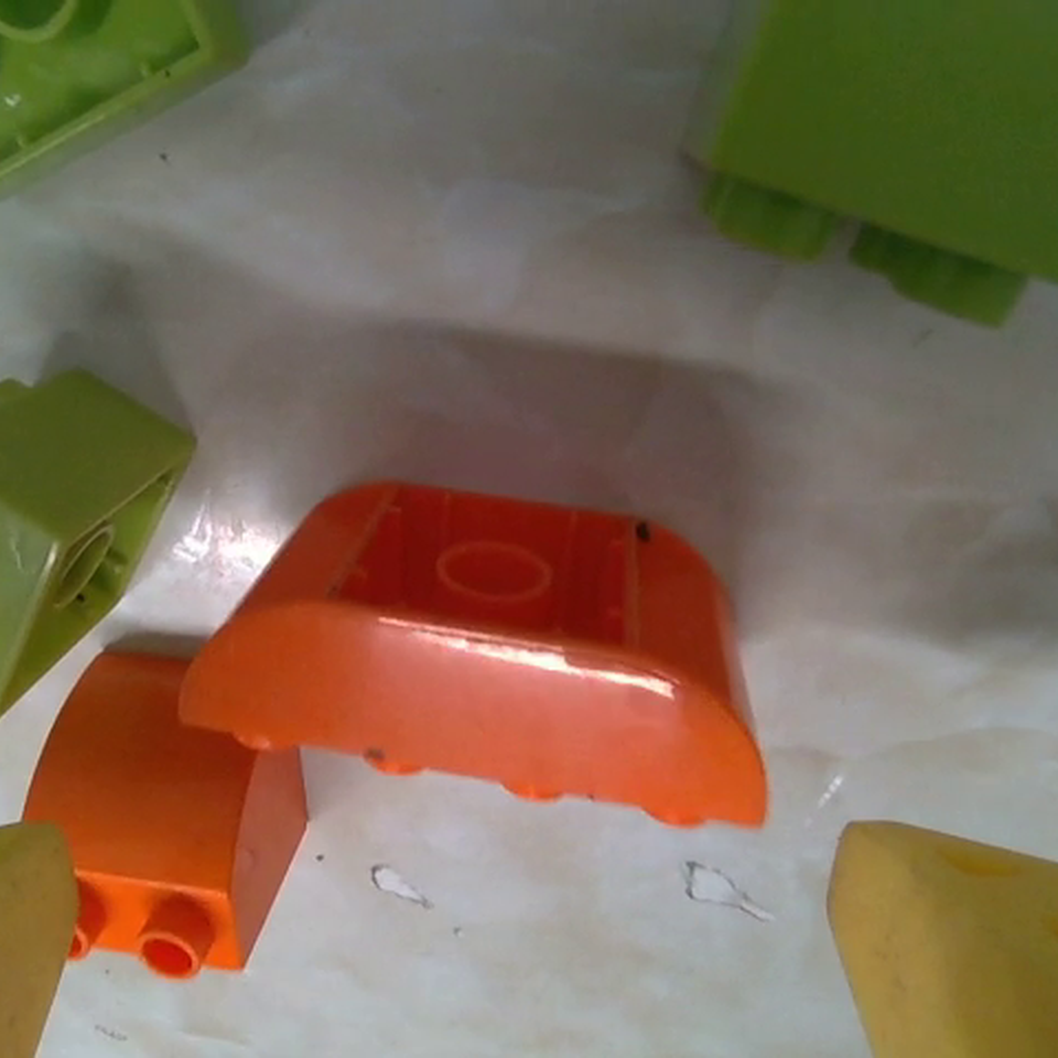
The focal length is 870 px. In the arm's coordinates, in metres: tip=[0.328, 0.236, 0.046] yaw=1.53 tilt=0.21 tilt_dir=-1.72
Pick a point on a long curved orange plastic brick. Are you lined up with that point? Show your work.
Long curved orange plastic brick: pixel (481, 649)
Going straight down, the gripper lands at: (502, 683)
Offset right in the picture ≈ 0.002 m
Offset up in the picture ≈ 0.026 m
Picture right, in the arm's axes = (cos(yaw), sin(yaw)) = (cos(1.53), sin(1.53)) = (0.041, 0.999)
Picture up, in the arm's axes = (-sin(yaw), cos(yaw)) = (-0.999, 0.041)
Move = offset right × picture right + offset up × picture up = 0.002 × (0.041, 0.999) + 0.026 × (-0.999, 0.041) = (-0.026, 0.003) m
Goal = tip + move = (0.328, 0.236) + (-0.026, 0.003) = (0.302, 0.239) m
Length of the move = √((-0.026)² + 0.003²) = 0.026 m
Lined up (within 0.02 m)? 0.026 ≥ 0.02, so no
